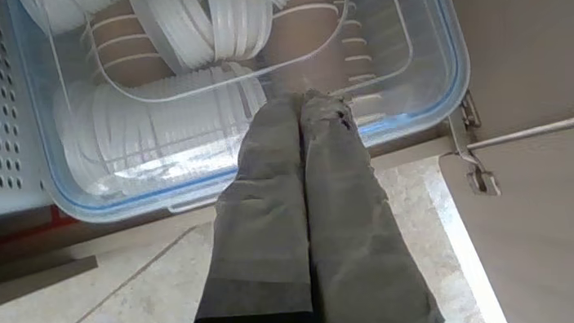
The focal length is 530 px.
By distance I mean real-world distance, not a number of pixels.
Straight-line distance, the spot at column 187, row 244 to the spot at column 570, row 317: 17 inches.
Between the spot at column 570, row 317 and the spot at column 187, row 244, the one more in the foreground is the spot at column 570, row 317.
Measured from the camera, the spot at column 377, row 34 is 15 inches away.
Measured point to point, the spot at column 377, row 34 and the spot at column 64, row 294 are 21 inches apart.
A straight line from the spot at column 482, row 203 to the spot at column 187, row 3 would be 13 inches long.
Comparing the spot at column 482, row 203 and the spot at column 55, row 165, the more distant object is the spot at column 482, row 203.
